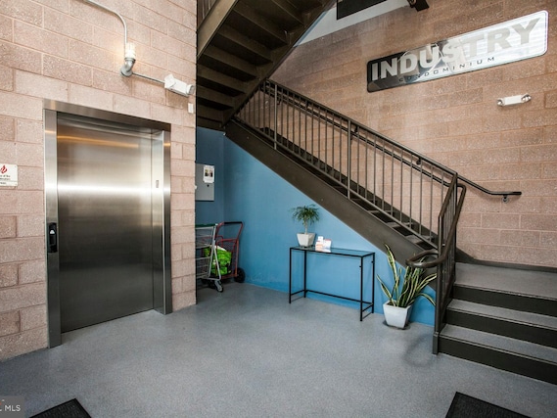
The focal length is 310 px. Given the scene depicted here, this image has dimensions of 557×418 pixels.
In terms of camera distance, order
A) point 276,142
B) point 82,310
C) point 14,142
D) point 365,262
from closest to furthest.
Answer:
point 14,142, point 82,310, point 365,262, point 276,142

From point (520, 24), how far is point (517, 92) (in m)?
0.75

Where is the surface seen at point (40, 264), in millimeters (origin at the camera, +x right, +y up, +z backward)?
(-2108, -494, -2714)

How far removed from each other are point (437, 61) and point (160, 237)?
13.8 feet

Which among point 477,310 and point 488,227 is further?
point 488,227

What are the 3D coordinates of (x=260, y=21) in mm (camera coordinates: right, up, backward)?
(-234, 2451, -4077)

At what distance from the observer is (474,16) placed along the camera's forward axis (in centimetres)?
392

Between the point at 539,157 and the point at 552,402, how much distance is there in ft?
8.48

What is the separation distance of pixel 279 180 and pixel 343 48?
94.2 inches

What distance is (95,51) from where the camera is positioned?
299cm

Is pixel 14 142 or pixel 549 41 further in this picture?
pixel 549 41

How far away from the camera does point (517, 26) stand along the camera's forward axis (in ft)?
12.0

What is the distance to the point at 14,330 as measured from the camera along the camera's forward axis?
259 cm

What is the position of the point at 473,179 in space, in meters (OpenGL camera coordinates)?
(2.41, 0.36, -3.95)

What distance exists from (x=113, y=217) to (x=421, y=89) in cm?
425

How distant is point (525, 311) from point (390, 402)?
5.52 feet

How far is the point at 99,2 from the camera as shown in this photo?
118 inches

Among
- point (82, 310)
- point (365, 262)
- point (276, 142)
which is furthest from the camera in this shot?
point (276, 142)

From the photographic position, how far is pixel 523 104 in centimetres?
364

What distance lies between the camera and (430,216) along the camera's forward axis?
4.03 metres

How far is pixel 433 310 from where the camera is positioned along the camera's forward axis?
3.42 m

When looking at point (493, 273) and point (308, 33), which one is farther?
point (308, 33)

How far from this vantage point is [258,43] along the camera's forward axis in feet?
14.8
